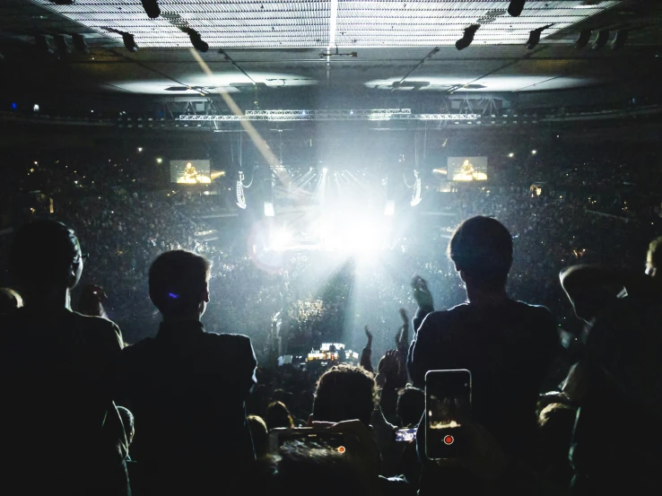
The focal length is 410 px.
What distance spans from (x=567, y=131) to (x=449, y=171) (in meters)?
3.29

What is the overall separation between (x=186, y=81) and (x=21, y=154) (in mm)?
7854

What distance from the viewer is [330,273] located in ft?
44.5

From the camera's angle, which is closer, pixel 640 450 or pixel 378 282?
pixel 640 450

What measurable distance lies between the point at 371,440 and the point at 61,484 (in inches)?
38.8

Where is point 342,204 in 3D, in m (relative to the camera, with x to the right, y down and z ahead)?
(0.49, -1.87, 17.86)

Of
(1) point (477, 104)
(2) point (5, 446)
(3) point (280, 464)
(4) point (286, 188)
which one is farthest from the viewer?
(4) point (286, 188)

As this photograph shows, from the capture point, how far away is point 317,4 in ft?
9.45

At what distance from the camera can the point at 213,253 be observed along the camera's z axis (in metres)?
13.7

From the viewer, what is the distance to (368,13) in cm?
302

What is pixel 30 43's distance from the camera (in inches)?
172

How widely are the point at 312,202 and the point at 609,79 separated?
595 inches

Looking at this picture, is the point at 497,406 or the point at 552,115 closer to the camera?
the point at 497,406

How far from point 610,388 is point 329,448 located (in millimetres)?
1066

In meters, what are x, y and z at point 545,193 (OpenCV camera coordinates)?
(7.11, -1.81, 13.63)

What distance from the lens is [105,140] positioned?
423 inches

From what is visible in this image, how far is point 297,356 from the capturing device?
709 cm

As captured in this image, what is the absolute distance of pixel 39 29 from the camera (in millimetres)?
3779

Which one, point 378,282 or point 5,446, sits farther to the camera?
point 378,282

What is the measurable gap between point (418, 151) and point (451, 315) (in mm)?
9625

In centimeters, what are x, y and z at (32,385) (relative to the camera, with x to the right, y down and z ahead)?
(-90, 41, 124)

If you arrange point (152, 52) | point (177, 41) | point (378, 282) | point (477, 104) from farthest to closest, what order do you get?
point (378, 282), point (477, 104), point (152, 52), point (177, 41)

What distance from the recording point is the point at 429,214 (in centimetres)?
1622
